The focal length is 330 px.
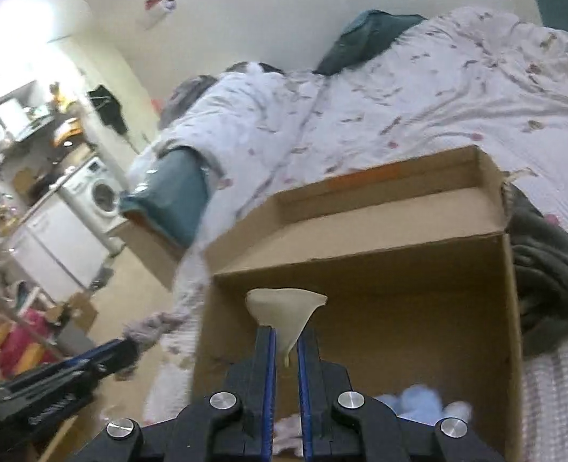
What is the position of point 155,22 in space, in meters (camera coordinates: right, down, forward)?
(-0.716, -1.179, 1.481)

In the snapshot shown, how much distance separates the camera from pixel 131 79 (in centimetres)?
322.8

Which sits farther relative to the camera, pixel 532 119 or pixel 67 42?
pixel 67 42

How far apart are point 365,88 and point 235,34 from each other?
33.13 inches

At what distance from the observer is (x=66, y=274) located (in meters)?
2.244

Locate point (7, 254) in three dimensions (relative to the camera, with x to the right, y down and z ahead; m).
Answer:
(-2.033, 0.132, 1.788)

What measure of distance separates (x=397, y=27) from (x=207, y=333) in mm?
1473

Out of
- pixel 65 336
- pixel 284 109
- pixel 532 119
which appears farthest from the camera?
pixel 65 336

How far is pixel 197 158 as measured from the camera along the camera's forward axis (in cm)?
82.4

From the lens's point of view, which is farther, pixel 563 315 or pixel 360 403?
pixel 563 315

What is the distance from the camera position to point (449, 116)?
66.8 cm

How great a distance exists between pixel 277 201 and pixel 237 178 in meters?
0.352

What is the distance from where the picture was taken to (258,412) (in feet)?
0.245

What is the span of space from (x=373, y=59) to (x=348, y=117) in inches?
20.56

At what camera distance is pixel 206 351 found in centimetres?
31.2

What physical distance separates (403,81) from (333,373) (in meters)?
1.137

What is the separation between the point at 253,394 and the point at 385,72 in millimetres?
1291

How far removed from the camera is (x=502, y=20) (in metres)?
0.889

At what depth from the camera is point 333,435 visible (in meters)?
0.065

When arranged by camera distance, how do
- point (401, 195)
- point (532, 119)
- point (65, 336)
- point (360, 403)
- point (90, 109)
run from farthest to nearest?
1. point (90, 109)
2. point (65, 336)
3. point (532, 119)
4. point (401, 195)
5. point (360, 403)

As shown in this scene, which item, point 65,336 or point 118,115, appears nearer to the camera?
point 65,336

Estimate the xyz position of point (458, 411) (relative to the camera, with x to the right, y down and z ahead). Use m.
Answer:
(0.130, 0.131, 0.192)

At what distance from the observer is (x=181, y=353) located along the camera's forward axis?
1.618 ft
